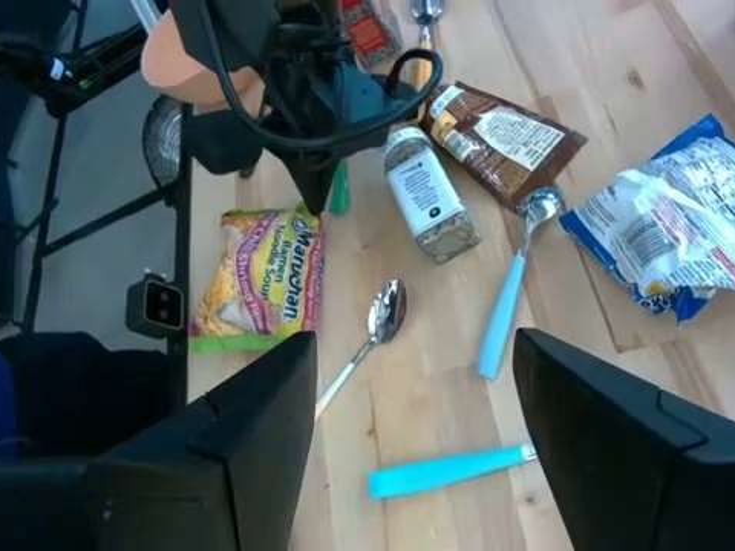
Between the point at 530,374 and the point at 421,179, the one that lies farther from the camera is the point at 421,179.
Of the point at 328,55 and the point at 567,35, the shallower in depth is the point at 328,55.
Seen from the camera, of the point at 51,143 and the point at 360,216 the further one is the point at 51,143.
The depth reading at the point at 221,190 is 0.550m.
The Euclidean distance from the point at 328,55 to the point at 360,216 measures 0.149m.
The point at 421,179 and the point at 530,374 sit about 0.299m from each other.
